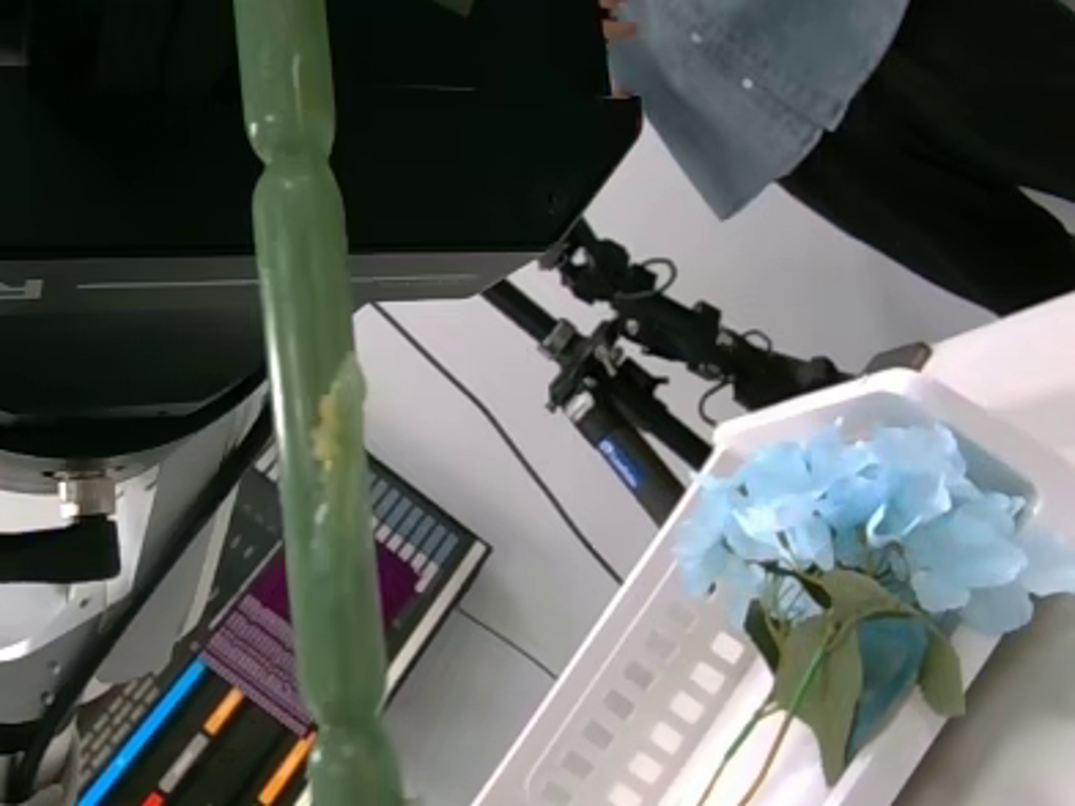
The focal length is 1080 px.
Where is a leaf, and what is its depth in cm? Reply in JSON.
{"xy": [939, 678], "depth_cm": 47.4}
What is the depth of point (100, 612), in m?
0.281
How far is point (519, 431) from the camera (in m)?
2.357
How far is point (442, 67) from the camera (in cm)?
12.1
